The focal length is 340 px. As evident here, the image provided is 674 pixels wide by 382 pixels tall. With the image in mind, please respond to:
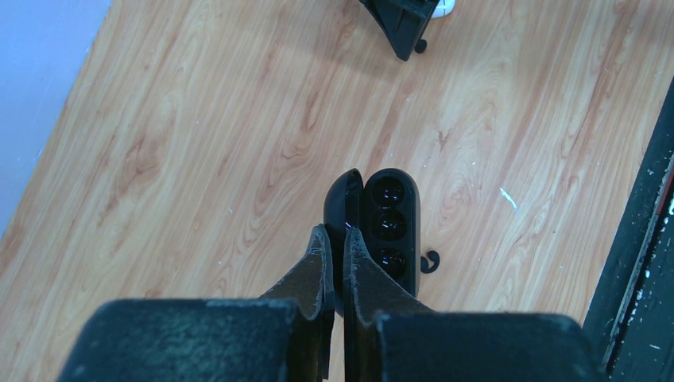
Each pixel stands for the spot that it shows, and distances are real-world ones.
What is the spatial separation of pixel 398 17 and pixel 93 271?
18.84 inches

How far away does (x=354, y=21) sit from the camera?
0.429 meters

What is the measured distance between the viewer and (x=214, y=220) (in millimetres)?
426

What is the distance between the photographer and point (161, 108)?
1.491 feet

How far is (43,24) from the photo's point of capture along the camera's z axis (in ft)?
1.392

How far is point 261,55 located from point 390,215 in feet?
1.230

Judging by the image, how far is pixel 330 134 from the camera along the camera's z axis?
417 millimetres

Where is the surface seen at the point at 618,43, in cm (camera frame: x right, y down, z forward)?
(30.8, -16.9, 38.0)

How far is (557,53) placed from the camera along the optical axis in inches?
15.29

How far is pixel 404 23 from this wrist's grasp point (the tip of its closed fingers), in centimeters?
27.0

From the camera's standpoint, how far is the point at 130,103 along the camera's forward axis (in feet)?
1.516

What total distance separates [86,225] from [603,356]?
2.067ft

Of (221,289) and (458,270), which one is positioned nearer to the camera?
(458,270)

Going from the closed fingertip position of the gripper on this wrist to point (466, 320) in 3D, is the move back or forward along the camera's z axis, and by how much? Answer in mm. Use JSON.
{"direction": "back", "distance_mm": 115}

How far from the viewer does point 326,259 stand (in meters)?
0.107

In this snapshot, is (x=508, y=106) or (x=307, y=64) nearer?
(x=508, y=106)

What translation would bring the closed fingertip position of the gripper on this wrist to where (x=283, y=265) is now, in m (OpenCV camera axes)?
(-0.069, 0.066, 0.257)

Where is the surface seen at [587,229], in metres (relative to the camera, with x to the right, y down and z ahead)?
(0.260, 0.037, 0.363)

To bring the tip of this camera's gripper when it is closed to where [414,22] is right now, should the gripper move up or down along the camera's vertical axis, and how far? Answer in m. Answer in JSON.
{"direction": "up", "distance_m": 0.183}

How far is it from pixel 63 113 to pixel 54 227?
159 mm

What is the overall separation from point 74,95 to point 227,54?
23.2 centimetres

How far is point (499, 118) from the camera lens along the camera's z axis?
1.278 ft

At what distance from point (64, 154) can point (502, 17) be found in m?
0.596

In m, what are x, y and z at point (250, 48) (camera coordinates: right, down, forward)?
(-0.120, -0.190, 0.446)
